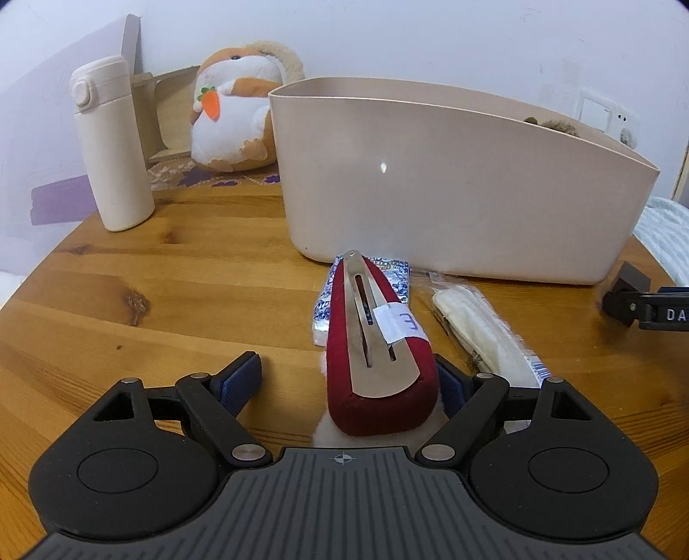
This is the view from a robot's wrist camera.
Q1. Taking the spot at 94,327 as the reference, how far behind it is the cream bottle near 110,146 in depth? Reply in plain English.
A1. The cream bottle near 110,146 is 47 millimeters farther back.

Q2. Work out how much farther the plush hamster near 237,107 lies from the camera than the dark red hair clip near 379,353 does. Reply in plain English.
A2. Depth difference is 195 millimeters.

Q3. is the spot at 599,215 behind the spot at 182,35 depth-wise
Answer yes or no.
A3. No

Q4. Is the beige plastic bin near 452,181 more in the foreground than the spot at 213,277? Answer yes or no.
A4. Yes

